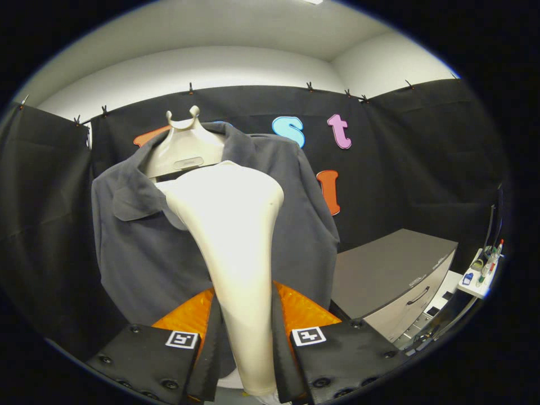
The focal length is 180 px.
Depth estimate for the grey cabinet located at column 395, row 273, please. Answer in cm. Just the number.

38.8

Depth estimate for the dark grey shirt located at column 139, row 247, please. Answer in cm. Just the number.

23.3

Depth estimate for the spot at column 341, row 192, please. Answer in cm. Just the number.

118.3

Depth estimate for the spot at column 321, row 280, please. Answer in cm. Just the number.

31.0

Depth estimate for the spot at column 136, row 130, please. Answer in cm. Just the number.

77.0

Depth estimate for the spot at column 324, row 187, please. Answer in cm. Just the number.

113.5

